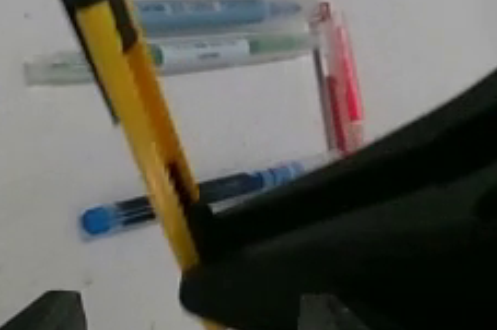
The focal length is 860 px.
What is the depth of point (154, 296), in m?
0.31
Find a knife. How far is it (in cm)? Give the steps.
Position in the image: (136, 116)
Edges: (111, 113), (162, 93)
Apparent span = sqrt((162 - 111)^2 + (113 - 93)^2) = 55 px
Physical span ≈ 1.2 cm
Distance from the camera = focal length * physical span / apparent span = 860 * 1.2 / 55 = 18.8 cm
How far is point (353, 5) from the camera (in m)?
0.42
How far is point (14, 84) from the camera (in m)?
0.28
